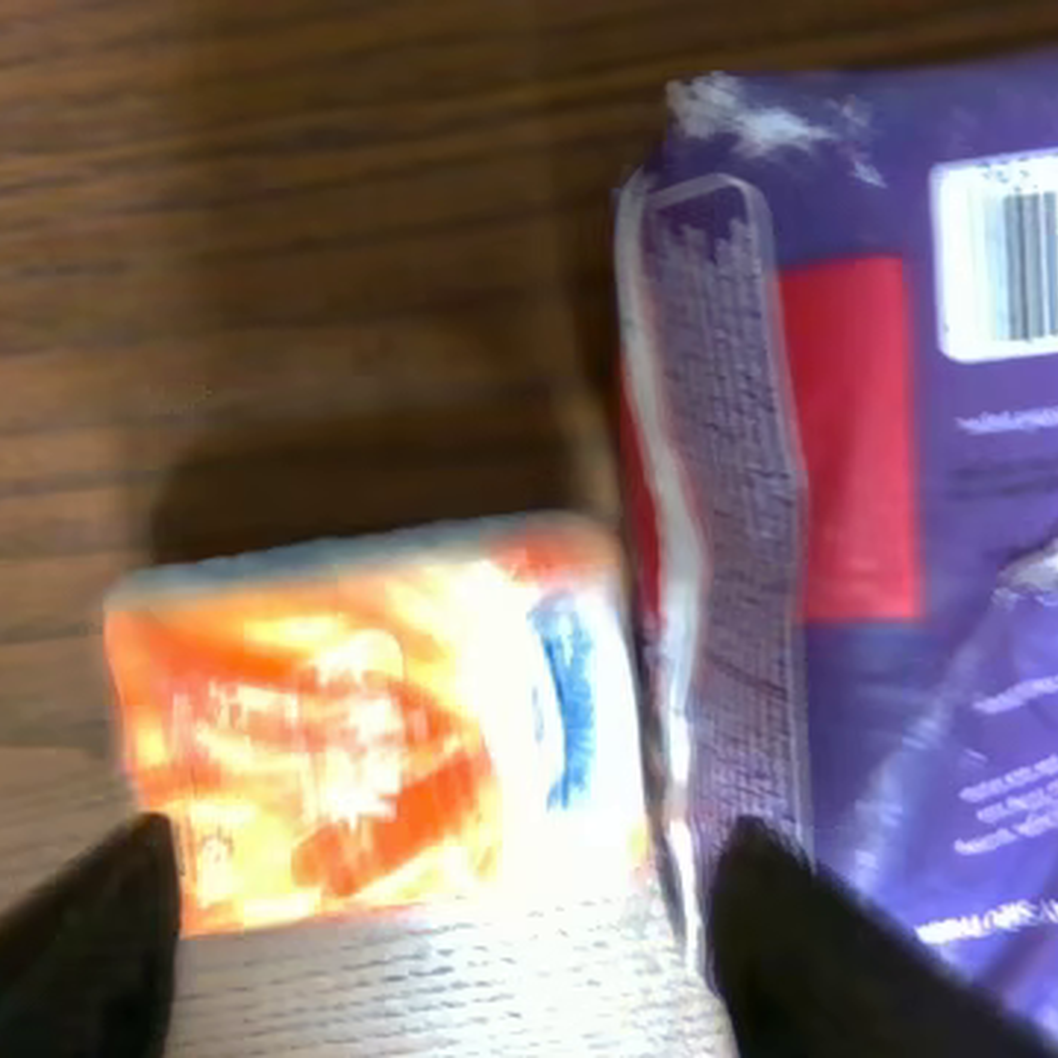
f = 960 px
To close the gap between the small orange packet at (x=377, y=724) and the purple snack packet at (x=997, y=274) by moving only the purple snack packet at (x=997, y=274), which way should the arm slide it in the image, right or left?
left

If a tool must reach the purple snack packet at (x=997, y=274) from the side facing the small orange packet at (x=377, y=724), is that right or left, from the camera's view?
left

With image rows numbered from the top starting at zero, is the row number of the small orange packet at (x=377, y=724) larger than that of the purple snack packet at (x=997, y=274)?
yes

